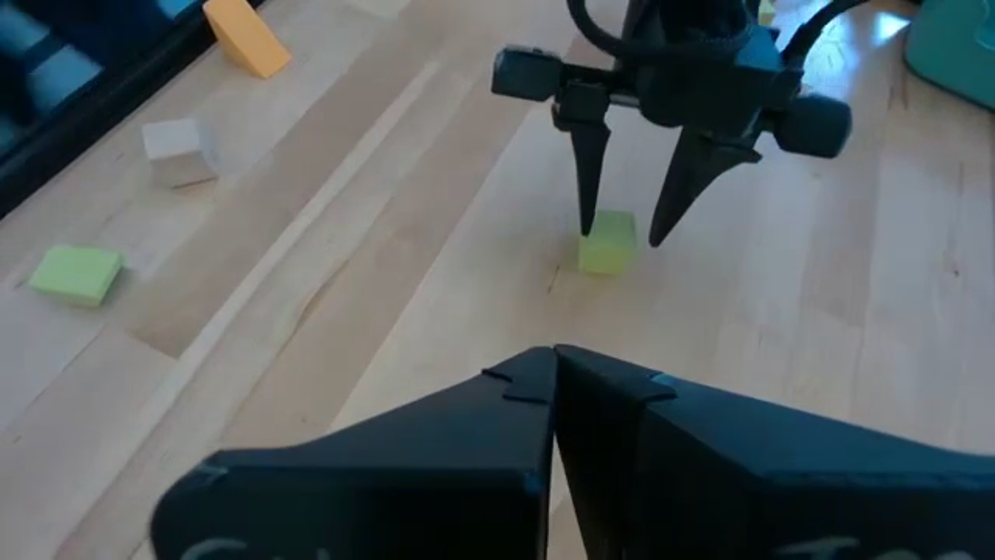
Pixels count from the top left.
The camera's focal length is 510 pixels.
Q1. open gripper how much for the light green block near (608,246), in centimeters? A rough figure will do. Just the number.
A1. 4

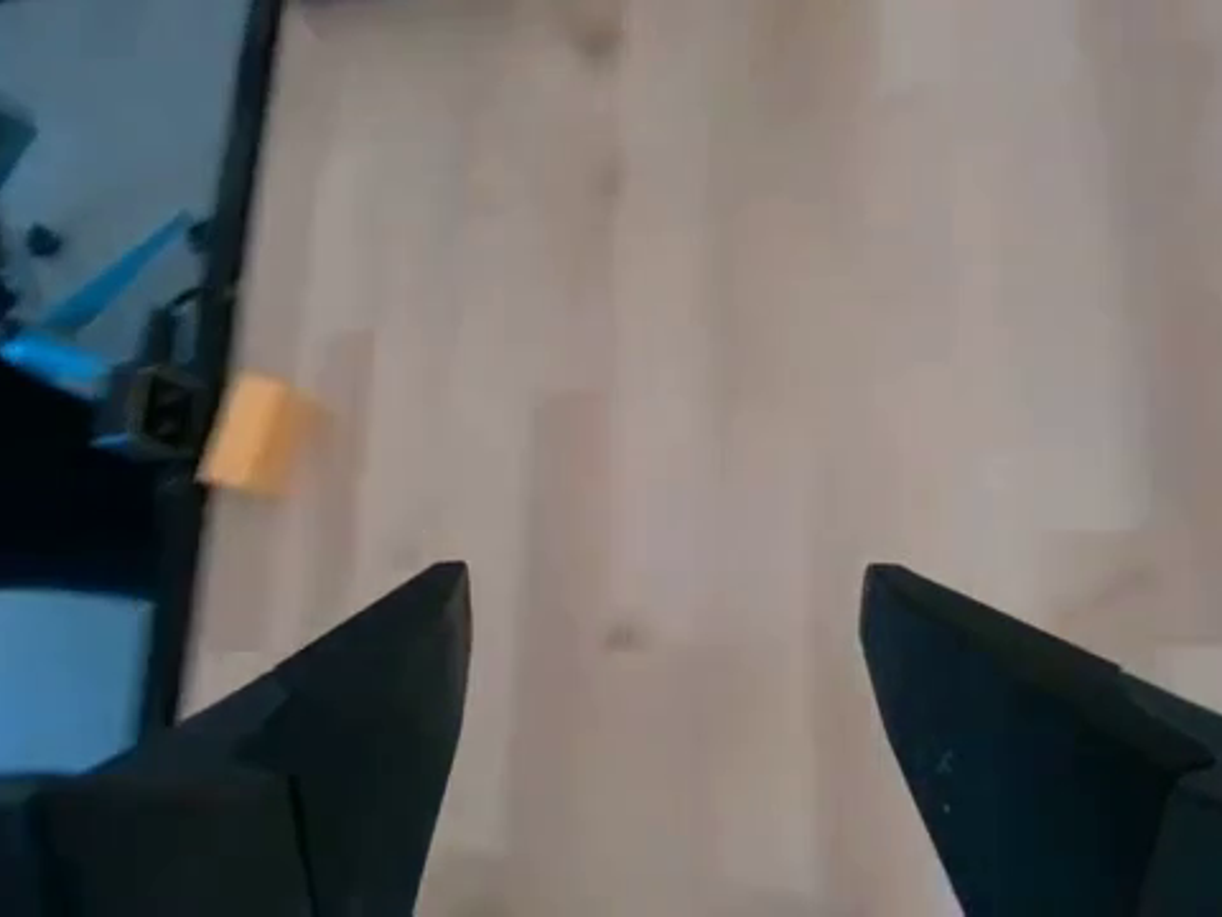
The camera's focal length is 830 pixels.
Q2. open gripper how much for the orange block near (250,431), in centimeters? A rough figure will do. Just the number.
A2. 5

